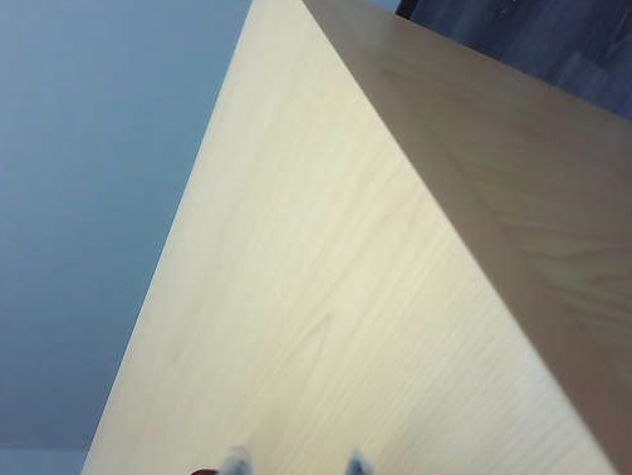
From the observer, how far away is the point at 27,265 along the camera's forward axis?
1.97 metres

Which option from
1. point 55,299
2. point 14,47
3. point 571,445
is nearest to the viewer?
point 571,445

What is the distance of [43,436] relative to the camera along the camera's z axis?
100.49 inches

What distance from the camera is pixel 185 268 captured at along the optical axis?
62.1cm

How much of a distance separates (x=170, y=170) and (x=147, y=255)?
368 mm

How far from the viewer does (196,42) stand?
1.64m

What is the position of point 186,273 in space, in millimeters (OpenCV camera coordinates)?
(-136, 38, 612)

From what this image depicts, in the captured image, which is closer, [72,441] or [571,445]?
[571,445]

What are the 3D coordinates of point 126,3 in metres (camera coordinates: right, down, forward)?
(-0.488, -0.605, 1.532)

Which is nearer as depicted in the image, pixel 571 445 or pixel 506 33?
pixel 571 445

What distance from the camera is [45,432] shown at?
8.334ft

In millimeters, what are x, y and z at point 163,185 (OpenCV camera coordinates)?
(-494, -169, 1906)

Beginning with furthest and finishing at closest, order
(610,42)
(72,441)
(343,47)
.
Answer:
(72,441), (610,42), (343,47)

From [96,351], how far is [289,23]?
6.952 ft

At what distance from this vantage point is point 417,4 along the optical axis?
176.6 cm

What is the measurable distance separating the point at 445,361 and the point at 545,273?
5.5cm

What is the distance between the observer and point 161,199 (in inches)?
76.19

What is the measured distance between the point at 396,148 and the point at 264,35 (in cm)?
28.8

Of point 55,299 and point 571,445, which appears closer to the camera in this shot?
point 571,445

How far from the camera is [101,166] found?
1.80m

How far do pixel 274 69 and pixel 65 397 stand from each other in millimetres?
2340

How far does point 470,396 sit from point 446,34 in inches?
61.60

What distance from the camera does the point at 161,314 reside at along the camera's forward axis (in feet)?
2.23
